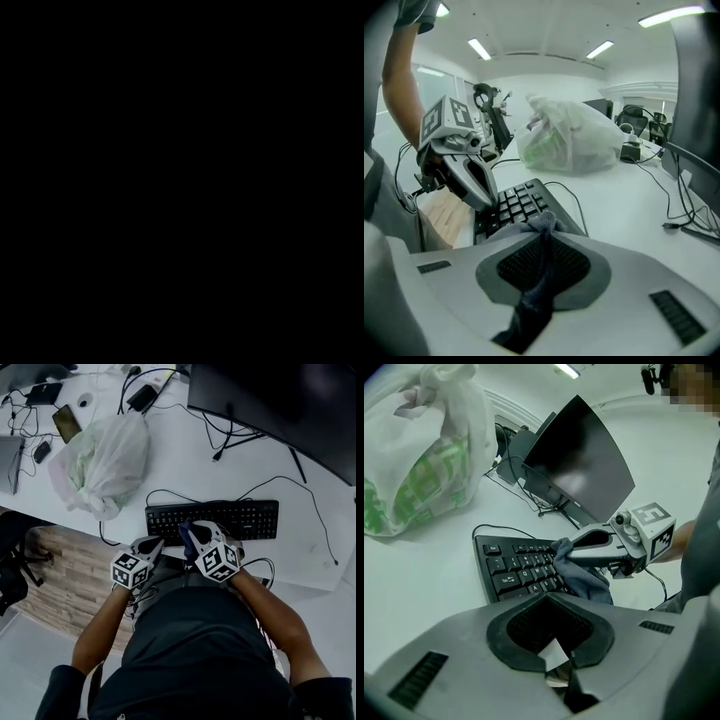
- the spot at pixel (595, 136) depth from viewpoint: 0.219 meters.
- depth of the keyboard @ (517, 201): 0.167 meters.
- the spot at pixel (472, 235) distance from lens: 0.134 meters.
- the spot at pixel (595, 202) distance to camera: 0.185 meters.
